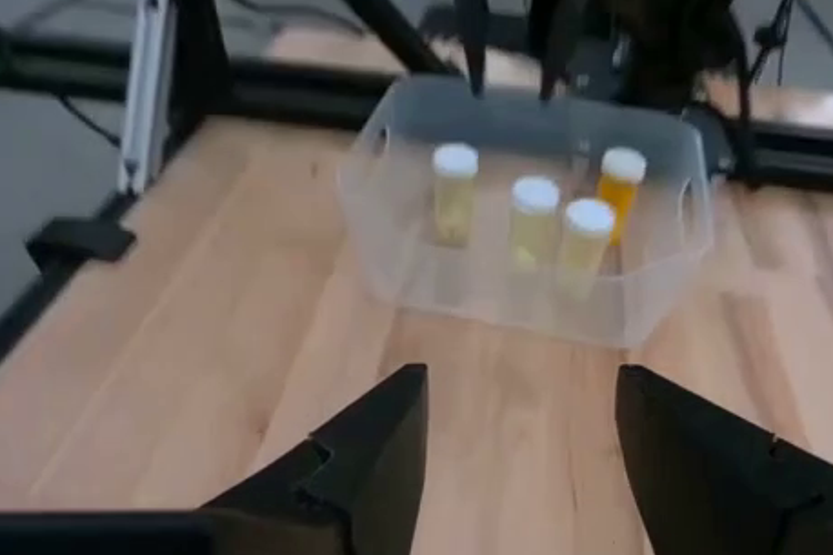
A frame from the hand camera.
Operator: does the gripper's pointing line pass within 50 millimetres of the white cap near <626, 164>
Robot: Nope
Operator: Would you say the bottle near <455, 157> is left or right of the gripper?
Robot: left
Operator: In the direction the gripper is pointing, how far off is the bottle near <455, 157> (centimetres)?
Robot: 26.0
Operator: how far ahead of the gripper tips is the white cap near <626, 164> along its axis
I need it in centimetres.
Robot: 26.8
